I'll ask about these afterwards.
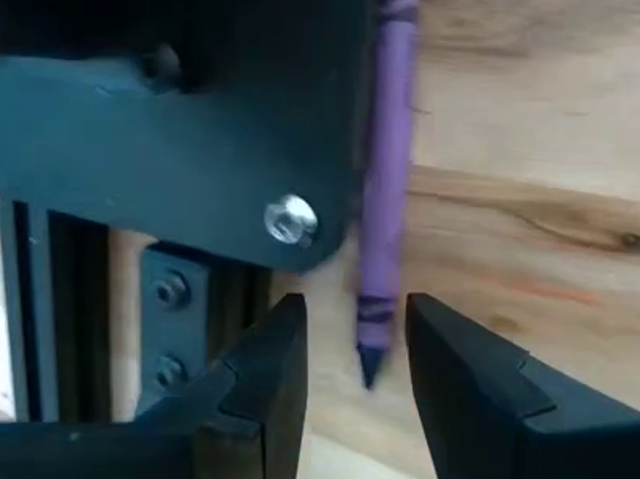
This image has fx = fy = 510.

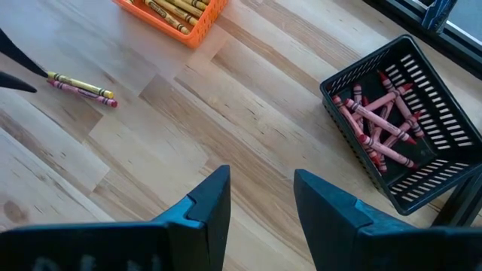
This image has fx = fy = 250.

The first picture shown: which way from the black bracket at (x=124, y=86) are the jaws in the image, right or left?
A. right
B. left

A. right

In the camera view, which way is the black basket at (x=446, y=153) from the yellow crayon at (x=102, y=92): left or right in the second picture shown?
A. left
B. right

B. right

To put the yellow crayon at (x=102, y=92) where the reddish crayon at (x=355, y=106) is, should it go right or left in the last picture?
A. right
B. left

A. right

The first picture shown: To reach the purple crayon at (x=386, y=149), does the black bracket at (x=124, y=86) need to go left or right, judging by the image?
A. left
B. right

B. right

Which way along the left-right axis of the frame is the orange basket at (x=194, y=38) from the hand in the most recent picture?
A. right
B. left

B. left

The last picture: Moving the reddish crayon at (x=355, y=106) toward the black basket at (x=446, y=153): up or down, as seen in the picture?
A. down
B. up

A. down

